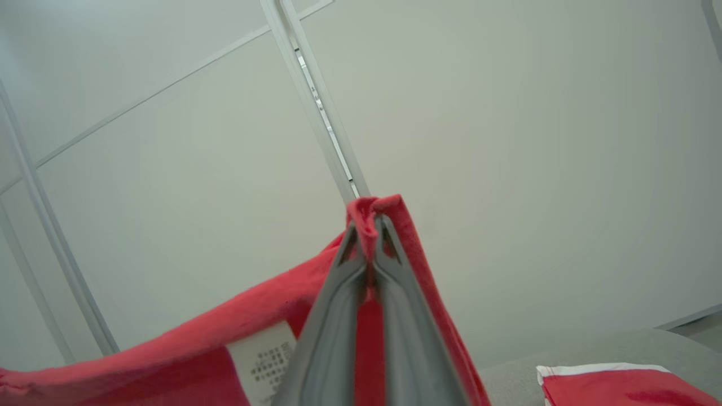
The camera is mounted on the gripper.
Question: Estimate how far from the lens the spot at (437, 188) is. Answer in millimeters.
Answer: 679 mm

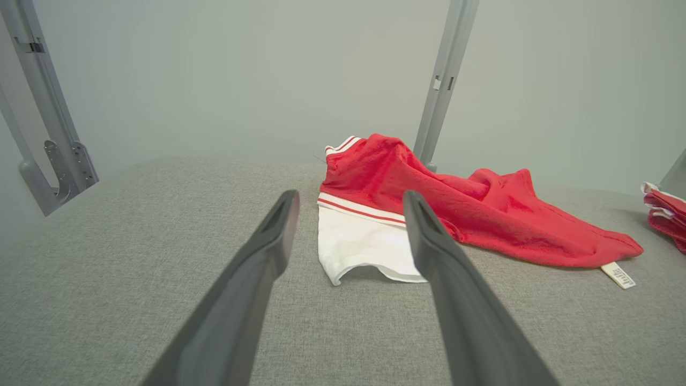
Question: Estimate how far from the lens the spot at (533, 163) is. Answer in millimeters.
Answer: 819 mm

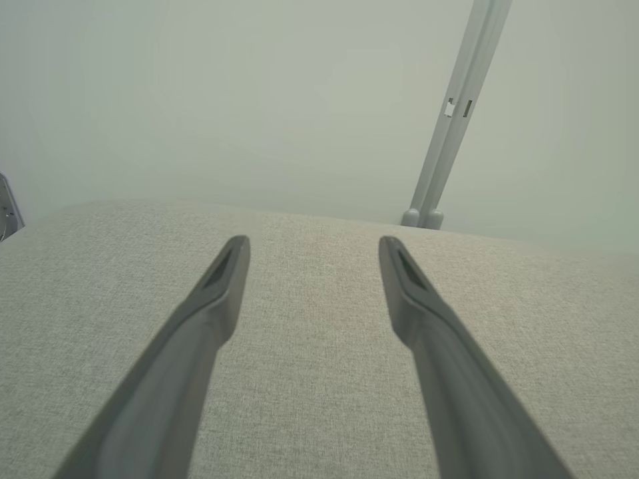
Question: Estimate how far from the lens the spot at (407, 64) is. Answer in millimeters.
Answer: 593 mm

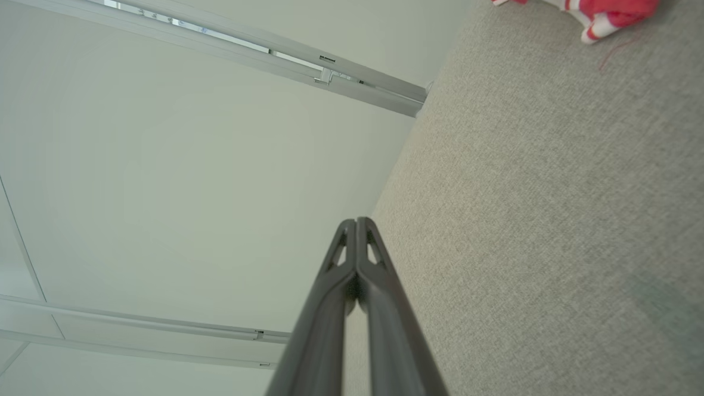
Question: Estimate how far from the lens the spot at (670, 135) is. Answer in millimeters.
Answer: 119 mm

